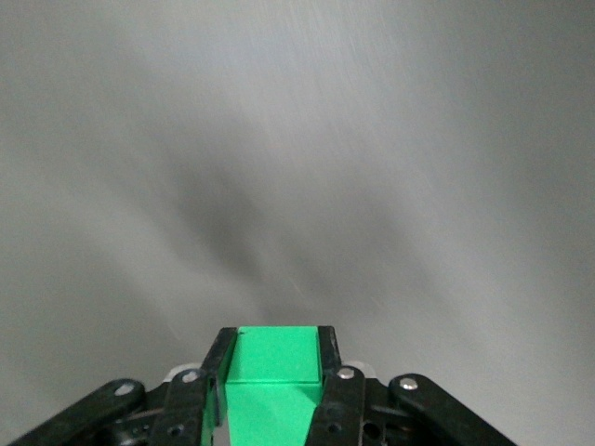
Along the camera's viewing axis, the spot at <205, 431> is 98 millimetres out.
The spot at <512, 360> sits 228 millimetres from the camera.
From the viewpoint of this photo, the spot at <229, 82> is 186 millimetres away.
